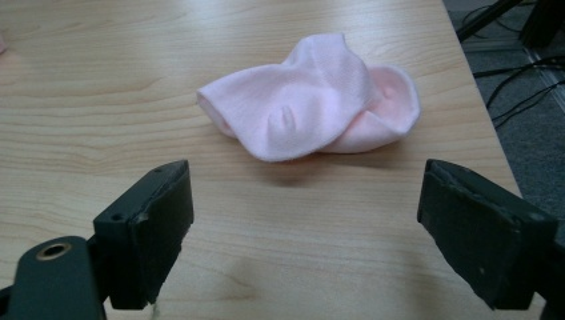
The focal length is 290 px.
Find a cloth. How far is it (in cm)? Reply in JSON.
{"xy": [323, 103], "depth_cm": 13.8}
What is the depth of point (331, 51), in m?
0.155
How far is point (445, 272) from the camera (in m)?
0.103
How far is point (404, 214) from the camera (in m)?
0.119
